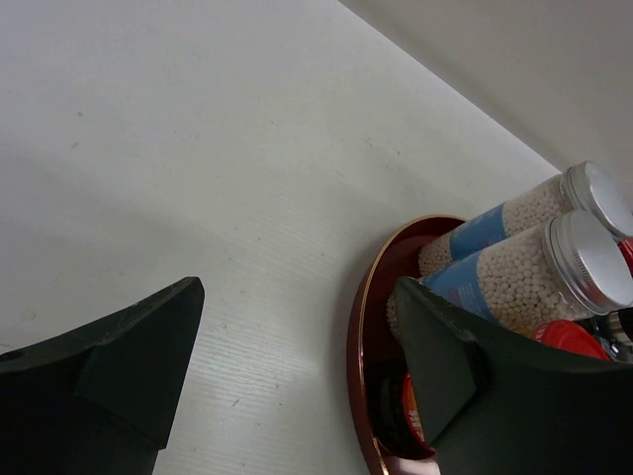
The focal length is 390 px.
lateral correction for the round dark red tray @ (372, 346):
Right 5.2 centimeters
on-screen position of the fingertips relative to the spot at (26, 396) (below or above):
Above
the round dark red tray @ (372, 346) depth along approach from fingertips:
4.1 centimeters
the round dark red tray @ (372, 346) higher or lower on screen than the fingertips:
Lower
